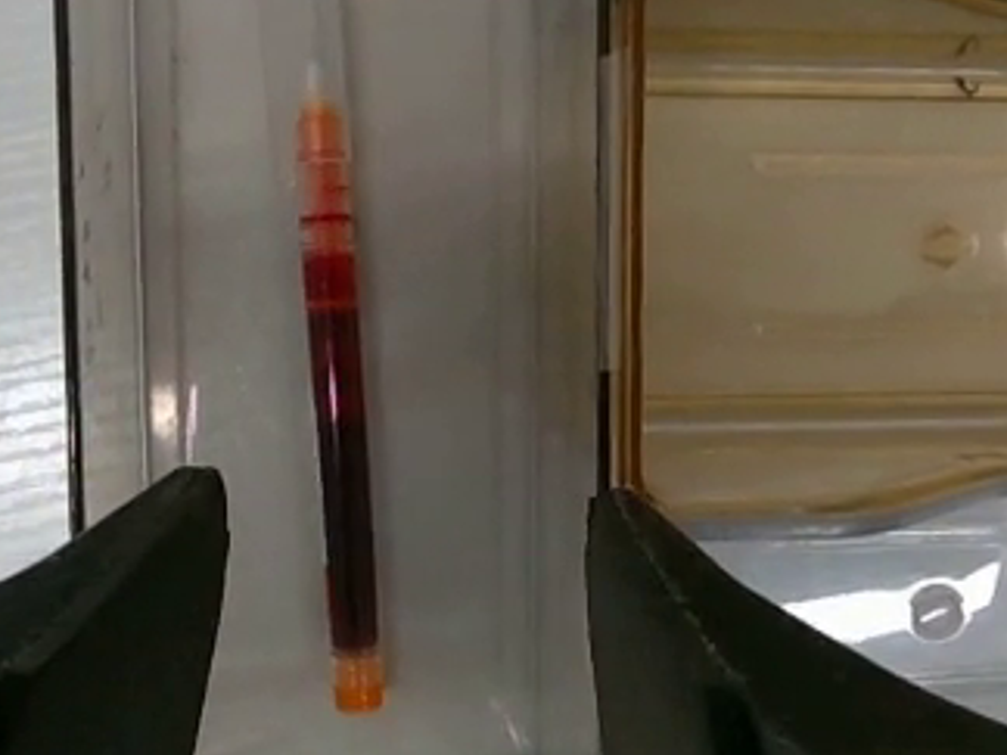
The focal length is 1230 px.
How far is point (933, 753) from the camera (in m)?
0.069
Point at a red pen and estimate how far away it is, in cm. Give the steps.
Location: (327, 219)
Edges: (314, 17), (358, 712)
Apparent span = √((358 - 314)² + (712 - 17)²) = 696 px
Actual span ≈ 13.1 cm
Distance = focal length · actual span / apparent span = 1230 · 13.1 / 696 = 23.2 cm
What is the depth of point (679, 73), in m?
0.232
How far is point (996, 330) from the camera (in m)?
0.244
